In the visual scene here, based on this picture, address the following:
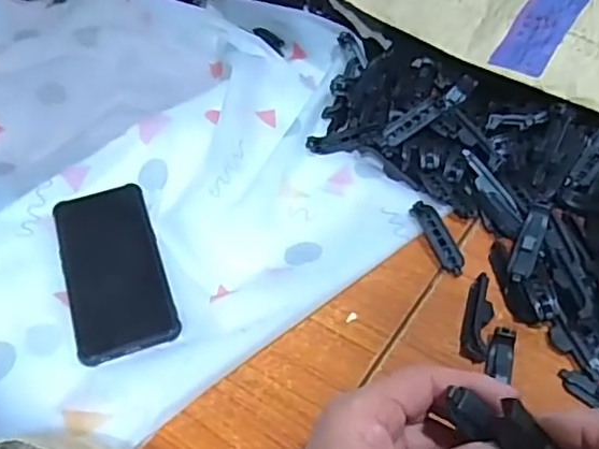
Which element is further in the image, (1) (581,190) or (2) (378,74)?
(2) (378,74)

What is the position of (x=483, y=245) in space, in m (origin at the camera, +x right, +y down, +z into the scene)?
(0.153, 0.017, 0.521)

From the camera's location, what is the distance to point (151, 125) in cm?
58.2

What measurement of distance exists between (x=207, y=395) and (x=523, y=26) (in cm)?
42.4

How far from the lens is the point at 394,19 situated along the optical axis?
25.00 inches

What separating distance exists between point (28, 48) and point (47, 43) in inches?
0.92

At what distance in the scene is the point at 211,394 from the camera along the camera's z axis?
1.456 ft

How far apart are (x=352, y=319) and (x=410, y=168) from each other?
0.155 m

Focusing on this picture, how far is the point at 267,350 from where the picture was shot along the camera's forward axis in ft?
1.529

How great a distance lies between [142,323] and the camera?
0.480m

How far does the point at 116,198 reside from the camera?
551 millimetres

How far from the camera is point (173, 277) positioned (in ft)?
1.650

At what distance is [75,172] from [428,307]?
0.325m

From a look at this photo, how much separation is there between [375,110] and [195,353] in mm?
299

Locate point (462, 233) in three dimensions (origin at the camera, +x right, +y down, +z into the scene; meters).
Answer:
(0.139, 0.008, 0.532)

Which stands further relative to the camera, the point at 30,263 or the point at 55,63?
the point at 55,63

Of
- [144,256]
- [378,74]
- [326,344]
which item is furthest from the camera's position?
[378,74]

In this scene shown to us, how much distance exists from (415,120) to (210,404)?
0.984ft

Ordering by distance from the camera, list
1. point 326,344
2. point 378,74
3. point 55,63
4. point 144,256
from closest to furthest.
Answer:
point 326,344 < point 144,256 < point 378,74 < point 55,63

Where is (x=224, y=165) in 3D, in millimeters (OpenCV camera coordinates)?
(-68, -53, 572)

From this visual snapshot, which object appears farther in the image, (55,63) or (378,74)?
(55,63)

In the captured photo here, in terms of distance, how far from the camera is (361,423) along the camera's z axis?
10.86 inches

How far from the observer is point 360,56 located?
66.4cm
